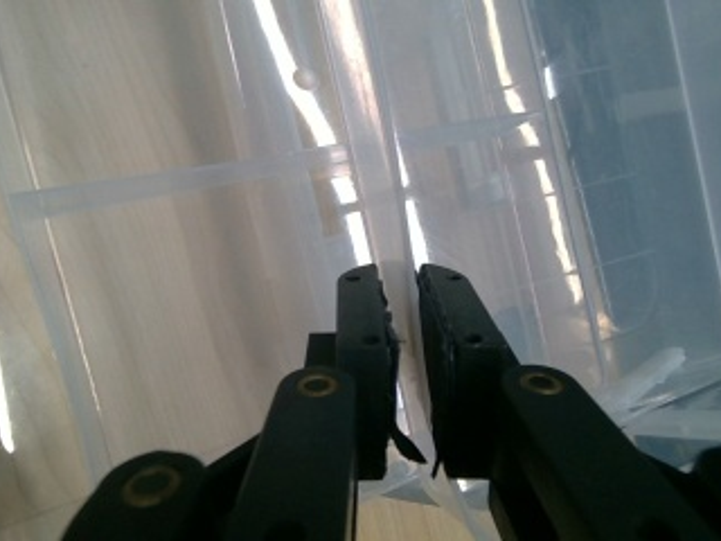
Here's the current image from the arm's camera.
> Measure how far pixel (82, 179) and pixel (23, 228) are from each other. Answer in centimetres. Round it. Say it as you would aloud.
four centimetres
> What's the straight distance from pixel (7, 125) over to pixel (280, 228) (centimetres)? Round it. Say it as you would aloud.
fourteen centimetres
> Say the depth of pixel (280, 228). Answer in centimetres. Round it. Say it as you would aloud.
twenty-eight centimetres
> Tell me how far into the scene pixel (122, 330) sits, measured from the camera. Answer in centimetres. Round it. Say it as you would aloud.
twenty-five centimetres
